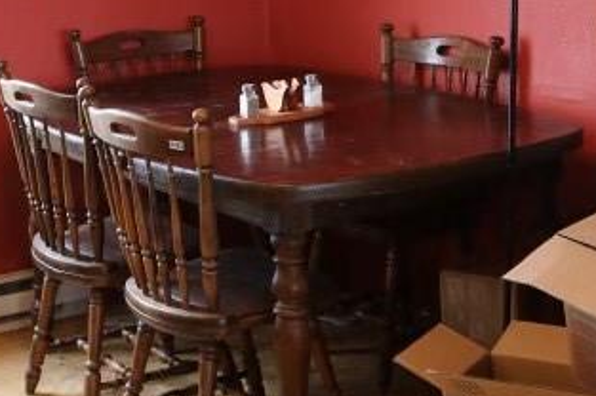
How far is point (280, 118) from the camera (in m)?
3.713
